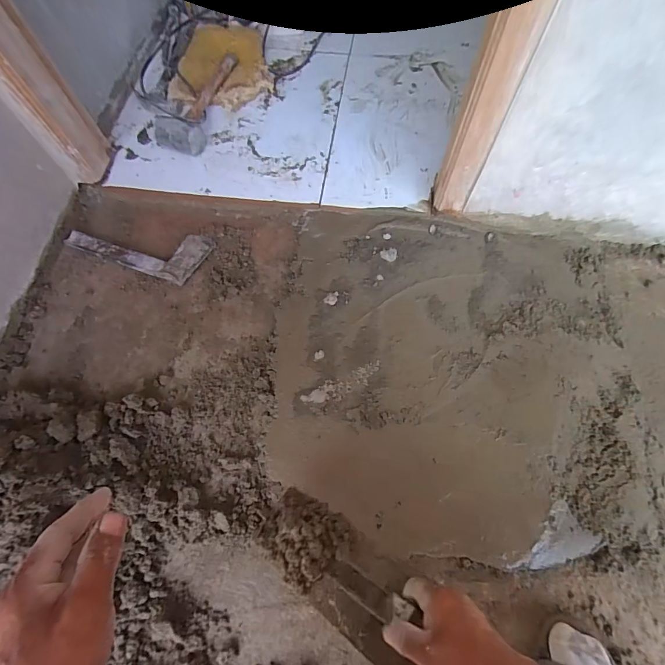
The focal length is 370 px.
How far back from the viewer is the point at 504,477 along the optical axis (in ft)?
1.851

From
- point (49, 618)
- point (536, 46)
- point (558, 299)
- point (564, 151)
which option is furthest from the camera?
point (558, 299)

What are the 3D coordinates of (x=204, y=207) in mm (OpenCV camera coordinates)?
(-271, -266, 785)

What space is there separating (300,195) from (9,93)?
1.582 feet

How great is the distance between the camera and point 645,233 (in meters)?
0.698

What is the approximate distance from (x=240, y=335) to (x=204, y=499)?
0.275 metres

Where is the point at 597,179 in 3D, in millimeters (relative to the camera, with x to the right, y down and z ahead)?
(438, -253, 611)

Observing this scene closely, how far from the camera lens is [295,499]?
0.486m

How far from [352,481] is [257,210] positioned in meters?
0.563

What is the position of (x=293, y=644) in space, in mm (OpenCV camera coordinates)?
(-53, 428, 507)

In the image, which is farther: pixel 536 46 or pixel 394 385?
pixel 394 385

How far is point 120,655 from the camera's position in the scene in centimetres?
49.4

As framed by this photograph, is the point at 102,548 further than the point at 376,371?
No

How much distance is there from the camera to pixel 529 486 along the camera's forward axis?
1.823 feet

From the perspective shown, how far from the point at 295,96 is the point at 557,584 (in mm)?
1061

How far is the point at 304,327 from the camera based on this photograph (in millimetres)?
663

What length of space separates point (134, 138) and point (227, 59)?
0.286 meters

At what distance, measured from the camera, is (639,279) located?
713mm

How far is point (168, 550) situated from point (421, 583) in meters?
0.375

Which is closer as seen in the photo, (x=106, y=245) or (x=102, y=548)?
(x=102, y=548)

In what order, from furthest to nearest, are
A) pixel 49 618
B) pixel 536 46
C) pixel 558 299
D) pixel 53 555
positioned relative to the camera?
pixel 558 299 > pixel 536 46 > pixel 53 555 > pixel 49 618

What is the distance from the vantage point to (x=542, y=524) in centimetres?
53.9

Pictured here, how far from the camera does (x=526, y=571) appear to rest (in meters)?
0.529
